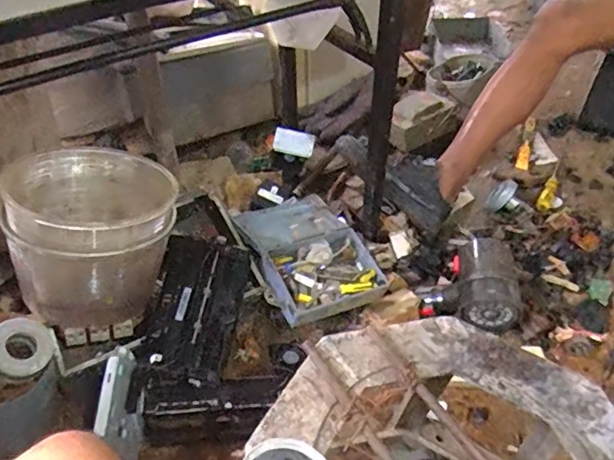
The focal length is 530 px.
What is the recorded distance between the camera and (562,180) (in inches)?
53.91

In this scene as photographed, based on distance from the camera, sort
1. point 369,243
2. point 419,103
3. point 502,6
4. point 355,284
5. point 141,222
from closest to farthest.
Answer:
point 141,222 < point 355,284 < point 369,243 < point 419,103 < point 502,6

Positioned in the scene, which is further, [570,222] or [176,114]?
[176,114]

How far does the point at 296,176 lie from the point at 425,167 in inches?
13.24

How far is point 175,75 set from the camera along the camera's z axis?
1.316 m

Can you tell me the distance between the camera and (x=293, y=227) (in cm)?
107.7

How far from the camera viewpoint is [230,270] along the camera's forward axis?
1.010 m

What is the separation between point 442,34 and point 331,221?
3.843 ft

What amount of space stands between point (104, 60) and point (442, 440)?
2.616 feet

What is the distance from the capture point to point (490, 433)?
0.941m

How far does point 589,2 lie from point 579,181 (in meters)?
0.421

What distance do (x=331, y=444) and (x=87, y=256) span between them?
1.595ft

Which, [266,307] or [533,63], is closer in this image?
[266,307]

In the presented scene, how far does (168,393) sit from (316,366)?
0.387m

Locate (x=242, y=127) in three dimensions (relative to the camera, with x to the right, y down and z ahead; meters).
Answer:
(-0.185, -0.291, 1.487)

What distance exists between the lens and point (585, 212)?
1.282m

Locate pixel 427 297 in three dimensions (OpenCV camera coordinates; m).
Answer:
(0.228, 0.130, 1.062)

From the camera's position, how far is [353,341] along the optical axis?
0.655 m

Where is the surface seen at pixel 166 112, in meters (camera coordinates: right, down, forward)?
(-0.377, -0.315, 1.377)

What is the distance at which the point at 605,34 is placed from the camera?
1220 millimetres

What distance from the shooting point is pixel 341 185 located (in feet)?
4.336

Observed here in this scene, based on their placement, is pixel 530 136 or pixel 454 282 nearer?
pixel 454 282

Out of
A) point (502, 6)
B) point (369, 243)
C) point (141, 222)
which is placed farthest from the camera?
point (502, 6)
